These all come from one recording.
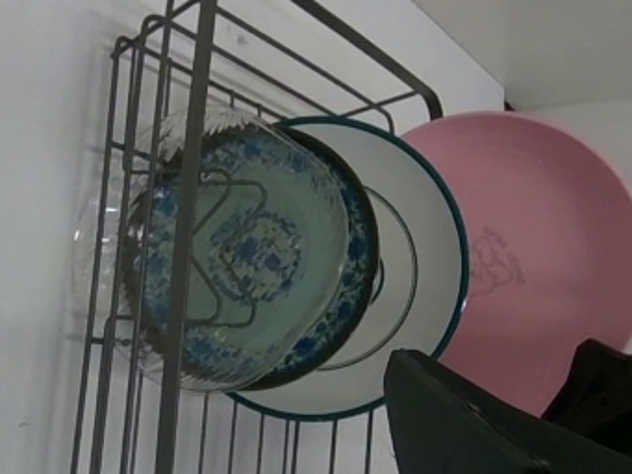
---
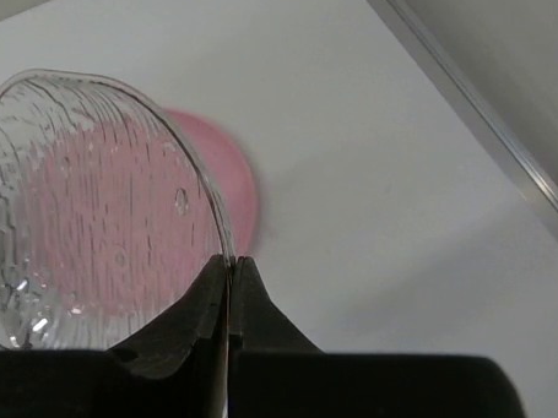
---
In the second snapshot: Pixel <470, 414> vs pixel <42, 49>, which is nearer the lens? That would be pixel <470, 414>.
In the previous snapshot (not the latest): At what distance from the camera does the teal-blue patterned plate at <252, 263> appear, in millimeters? About 401 mm.
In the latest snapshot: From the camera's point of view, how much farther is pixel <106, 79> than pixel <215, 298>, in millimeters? Approximately 325 mm.
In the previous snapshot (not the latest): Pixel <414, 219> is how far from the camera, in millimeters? Estimated at 433 mm.
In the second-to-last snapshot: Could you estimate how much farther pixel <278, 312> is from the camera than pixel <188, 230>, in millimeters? By about 70 mm.
